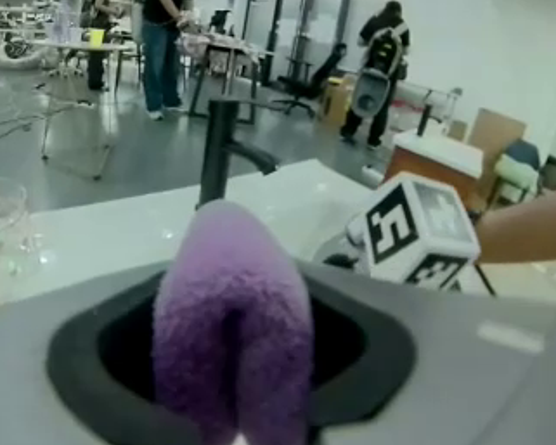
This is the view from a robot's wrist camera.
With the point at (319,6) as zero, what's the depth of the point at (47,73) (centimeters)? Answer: -111
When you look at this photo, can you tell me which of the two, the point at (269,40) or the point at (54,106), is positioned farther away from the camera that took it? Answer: point at (269,40)
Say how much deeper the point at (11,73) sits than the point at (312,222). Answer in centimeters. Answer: 160
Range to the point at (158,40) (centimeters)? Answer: 159
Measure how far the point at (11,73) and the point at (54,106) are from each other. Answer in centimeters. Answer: 205
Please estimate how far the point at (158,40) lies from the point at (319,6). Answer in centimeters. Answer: 351
